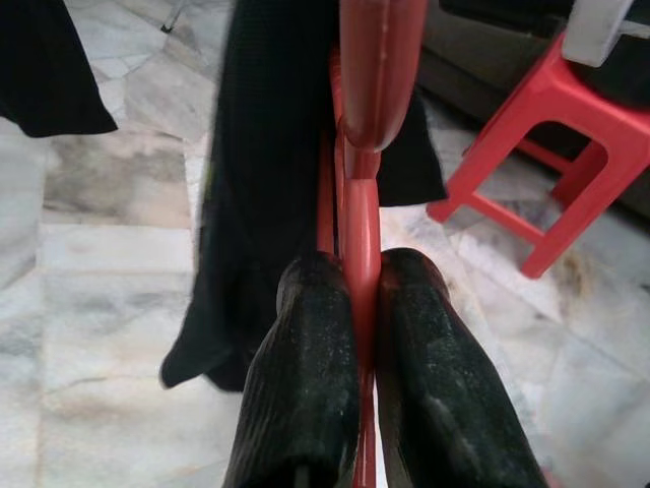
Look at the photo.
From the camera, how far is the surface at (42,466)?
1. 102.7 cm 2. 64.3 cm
2.
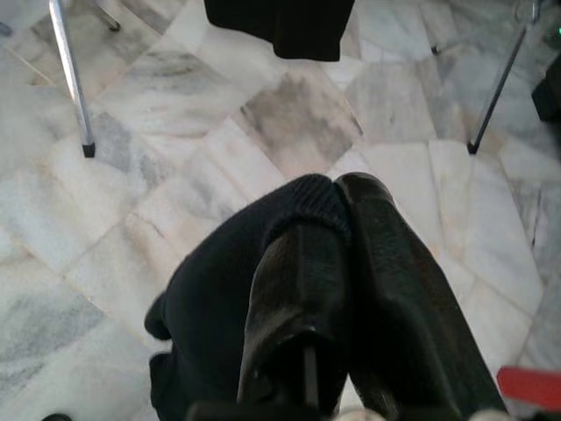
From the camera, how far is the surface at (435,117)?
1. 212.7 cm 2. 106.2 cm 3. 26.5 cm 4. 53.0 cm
2.
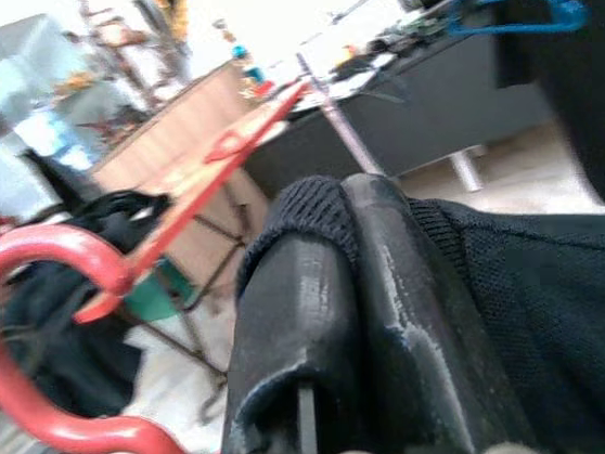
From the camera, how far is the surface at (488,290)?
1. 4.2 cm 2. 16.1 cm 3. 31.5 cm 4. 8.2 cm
4.
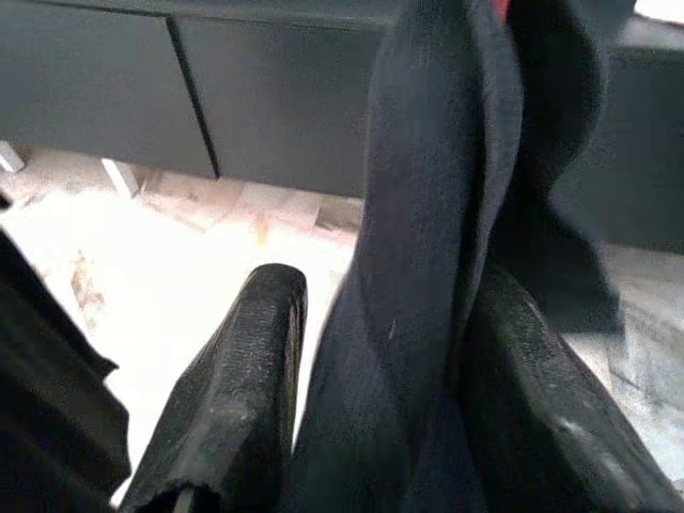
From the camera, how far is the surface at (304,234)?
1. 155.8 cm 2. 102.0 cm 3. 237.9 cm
2.
